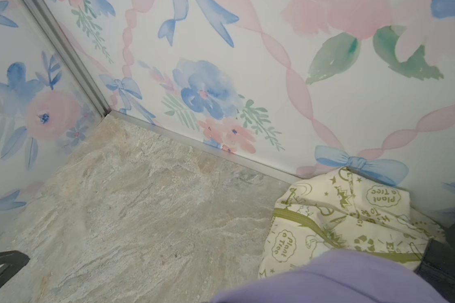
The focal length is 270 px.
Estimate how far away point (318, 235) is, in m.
0.42
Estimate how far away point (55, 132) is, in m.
0.74
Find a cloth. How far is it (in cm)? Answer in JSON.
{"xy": [337, 210], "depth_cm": 47.6}
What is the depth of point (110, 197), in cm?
62.8
